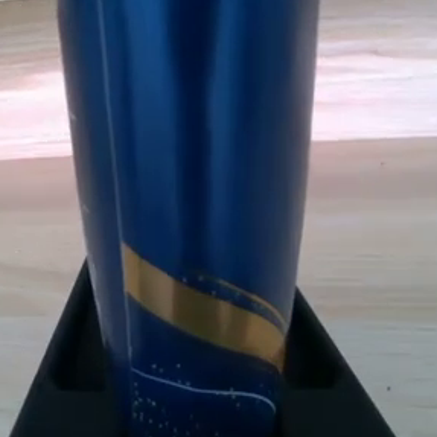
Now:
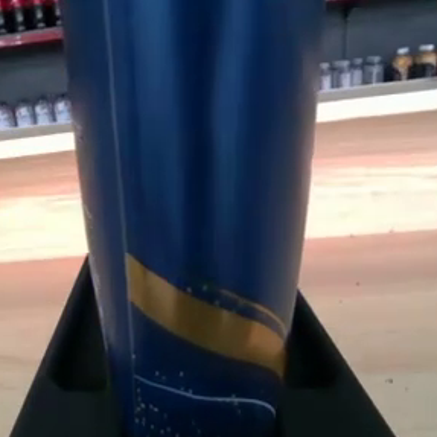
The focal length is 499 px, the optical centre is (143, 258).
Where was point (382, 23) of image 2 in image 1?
out of view
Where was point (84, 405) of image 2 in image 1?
on the gripper
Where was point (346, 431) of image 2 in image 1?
on the gripper
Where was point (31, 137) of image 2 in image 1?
out of view
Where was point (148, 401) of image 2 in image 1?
on the gripper
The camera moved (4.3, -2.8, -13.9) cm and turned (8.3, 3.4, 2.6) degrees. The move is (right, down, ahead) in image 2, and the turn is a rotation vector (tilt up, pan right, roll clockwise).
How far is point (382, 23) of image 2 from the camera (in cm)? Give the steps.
Same point in image 1: out of view, so can't triangulate
Depth ≈ 169.2 cm
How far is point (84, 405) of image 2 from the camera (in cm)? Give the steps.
Same point in image 1: it moves with the camera, so can't triangulate
Depth ≈ 7.7 cm
